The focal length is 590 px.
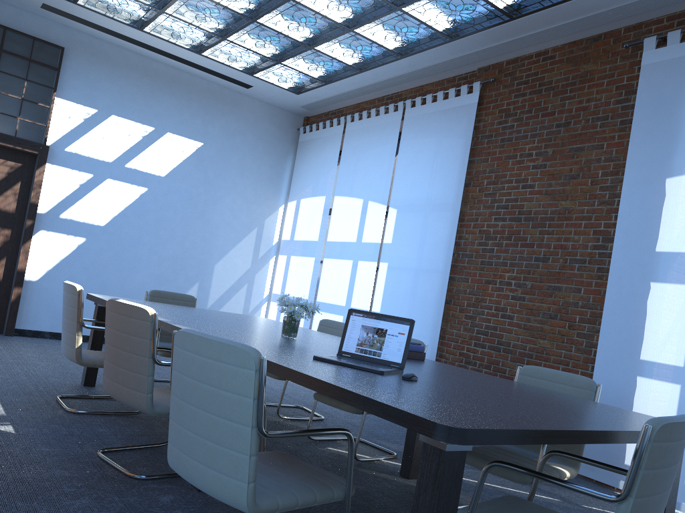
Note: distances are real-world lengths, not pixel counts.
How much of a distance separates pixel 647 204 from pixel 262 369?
4.11 meters

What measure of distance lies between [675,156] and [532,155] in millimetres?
1443

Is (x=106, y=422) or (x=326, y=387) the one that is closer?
(x=326, y=387)

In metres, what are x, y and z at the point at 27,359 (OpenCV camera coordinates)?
(-3.22, 0.81, 6.06)

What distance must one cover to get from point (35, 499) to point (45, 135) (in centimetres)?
601

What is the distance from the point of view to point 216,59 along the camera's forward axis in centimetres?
787

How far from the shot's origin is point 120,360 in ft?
10.7

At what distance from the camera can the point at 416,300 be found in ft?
22.4

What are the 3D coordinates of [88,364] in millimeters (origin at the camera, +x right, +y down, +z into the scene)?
(-1834, 610, 4283)

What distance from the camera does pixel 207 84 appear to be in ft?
28.6

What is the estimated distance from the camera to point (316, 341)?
4188 millimetres

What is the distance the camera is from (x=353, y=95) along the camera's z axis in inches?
327

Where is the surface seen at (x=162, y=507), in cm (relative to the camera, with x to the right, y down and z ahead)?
(-86, 109, 284)

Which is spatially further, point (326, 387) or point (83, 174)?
point (83, 174)

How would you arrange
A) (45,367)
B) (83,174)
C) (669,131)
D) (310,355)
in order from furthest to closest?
1. (83,174)
2. (45,367)
3. (669,131)
4. (310,355)

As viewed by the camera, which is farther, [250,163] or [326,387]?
[250,163]

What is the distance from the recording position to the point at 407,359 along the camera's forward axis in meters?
4.03

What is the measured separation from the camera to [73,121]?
769 cm

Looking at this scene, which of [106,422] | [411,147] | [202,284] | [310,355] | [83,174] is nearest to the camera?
[310,355]

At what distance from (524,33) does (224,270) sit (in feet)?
17.6

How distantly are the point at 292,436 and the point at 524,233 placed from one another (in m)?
4.39

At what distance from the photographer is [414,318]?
22.3ft

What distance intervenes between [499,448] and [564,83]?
3.86 metres
